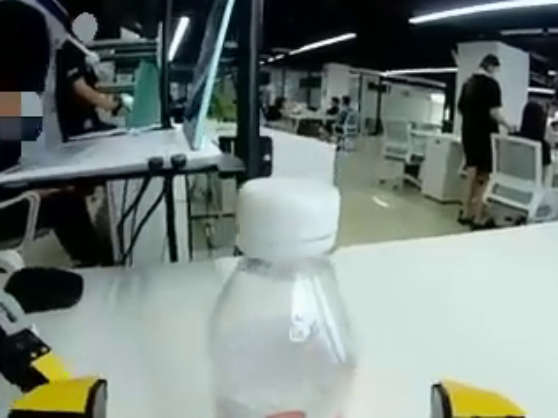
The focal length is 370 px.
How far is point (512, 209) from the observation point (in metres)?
2.25

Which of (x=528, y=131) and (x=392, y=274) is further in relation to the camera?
(x=528, y=131)

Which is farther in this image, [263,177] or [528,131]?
[528,131]

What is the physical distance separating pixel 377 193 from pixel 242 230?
397.8 cm

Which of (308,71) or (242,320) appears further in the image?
(308,71)

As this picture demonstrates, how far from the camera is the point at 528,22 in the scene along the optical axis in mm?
3739

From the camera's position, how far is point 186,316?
0.35m

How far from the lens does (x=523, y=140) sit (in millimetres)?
2096

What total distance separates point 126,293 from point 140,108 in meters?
1.06

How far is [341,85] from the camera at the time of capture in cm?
508.9

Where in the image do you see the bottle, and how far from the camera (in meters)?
(283, 350), 0.119 meters

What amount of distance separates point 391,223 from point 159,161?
9.345ft

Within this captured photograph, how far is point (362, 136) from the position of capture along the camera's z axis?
5.15m

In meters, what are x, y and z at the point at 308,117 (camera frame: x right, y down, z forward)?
(0.411, -1.281, 5.104)

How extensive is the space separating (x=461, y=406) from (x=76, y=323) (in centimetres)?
34.5

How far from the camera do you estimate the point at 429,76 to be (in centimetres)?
498.9

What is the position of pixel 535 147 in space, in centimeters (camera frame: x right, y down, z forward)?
(169.8, -42.4, 202.5)

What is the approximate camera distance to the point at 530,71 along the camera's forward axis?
4.17 m
